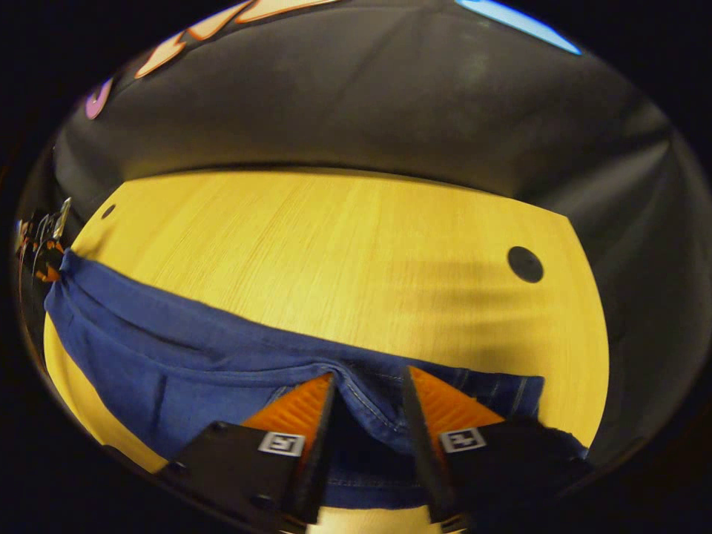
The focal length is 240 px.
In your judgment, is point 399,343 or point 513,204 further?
point 513,204

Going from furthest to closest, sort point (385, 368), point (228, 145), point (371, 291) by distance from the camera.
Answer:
point (228, 145)
point (371, 291)
point (385, 368)

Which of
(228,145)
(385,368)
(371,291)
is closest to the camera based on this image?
(385,368)

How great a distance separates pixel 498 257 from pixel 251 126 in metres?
0.468

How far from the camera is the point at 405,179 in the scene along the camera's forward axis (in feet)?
1.285

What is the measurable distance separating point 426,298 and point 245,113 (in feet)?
1.431

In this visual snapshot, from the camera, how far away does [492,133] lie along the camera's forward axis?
28.0 centimetres

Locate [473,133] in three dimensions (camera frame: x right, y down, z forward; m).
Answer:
(0.182, -0.244, 0.289)

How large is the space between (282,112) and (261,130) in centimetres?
5.9

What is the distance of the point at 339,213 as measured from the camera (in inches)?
13.68

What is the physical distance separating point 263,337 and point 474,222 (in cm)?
34.2

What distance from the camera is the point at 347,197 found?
1.204 feet

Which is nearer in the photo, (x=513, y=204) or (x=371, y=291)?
(x=371, y=291)

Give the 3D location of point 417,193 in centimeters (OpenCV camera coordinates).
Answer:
(10.1, -14.0, 37.0)

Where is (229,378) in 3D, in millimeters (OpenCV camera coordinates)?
(-131, 127, 193)

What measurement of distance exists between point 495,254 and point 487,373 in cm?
18.7

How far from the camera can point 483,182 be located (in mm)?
372

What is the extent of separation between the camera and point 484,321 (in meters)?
0.240

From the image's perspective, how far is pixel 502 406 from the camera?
0.164 metres

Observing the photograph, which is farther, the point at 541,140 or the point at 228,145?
the point at 228,145

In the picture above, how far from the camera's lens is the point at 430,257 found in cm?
29.7

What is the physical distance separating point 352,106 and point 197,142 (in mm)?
333

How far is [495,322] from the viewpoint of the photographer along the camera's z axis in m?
0.238
